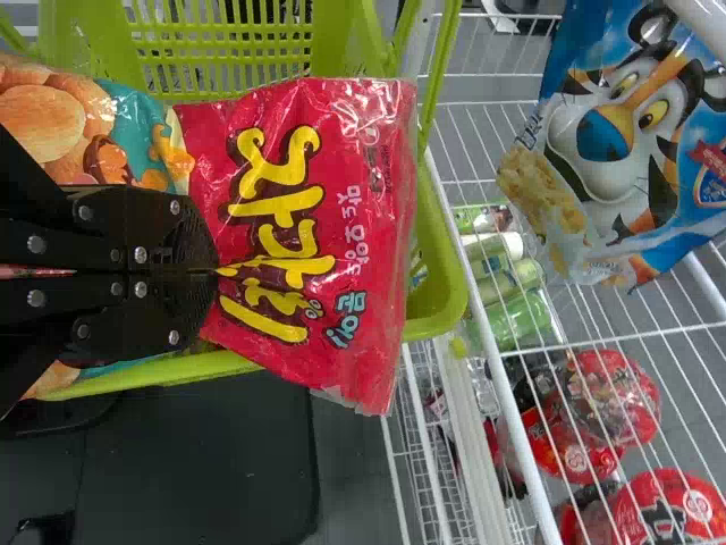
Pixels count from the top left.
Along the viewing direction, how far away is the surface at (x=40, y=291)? 3.8 inches.
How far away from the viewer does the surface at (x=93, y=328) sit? 4.5 inches.
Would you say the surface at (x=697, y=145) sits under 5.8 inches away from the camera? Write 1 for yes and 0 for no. 0
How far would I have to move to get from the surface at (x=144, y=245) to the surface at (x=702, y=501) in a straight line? 19.6 inches.
